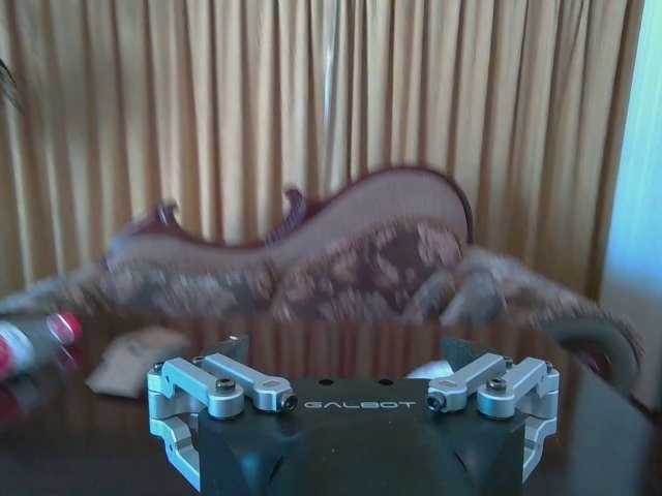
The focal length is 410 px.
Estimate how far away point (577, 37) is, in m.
2.20
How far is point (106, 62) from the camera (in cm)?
221.6
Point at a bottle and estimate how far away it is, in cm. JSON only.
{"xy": [33, 341], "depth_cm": 48.7}
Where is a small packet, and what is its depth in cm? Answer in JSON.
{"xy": [131, 353], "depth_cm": 46.6}
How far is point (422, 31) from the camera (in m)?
2.20
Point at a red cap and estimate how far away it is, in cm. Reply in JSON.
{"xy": [63, 324], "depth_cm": 54.4}
